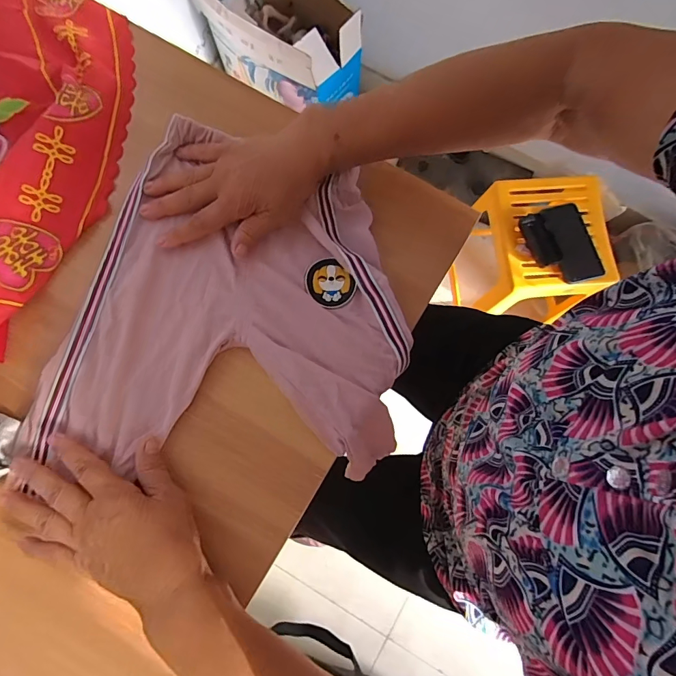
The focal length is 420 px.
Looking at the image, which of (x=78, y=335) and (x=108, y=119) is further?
(x=108, y=119)

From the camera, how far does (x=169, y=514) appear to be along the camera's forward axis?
32.0 centimetres

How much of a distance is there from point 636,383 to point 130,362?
386 millimetres

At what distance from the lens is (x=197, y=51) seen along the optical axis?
1.13 meters

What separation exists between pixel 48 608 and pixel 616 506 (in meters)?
0.42

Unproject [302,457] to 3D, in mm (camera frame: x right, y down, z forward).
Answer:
(-31, 104, 363)

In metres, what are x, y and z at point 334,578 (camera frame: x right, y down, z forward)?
(-0.008, 0.597, 1.033)

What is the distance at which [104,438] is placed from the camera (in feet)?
1.18

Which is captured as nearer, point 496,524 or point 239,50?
point 496,524

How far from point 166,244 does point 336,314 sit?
0.569 feet

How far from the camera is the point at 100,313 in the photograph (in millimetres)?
380

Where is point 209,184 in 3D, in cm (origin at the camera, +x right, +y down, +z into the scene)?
(-11.7, -14.0, 37.8)

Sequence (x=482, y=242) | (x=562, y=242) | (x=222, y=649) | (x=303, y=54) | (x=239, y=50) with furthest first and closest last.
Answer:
(x=482, y=242) → (x=239, y=50) → (x=303, y=54) → (x=562, y=242) → (x=222, y=649)

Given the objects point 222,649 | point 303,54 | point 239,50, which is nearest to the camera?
point 222,649

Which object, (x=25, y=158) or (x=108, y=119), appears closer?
(x=25, y=158)

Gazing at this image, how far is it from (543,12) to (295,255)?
0.92 m

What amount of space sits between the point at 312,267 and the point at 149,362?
17.1 cm

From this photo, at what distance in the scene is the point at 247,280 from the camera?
1.253 feet

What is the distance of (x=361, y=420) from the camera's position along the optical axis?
36.7cm

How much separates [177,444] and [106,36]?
43.6cm

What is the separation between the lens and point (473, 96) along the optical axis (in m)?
0.33

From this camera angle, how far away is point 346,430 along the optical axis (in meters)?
0.36

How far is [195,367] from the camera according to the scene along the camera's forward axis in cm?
37.1
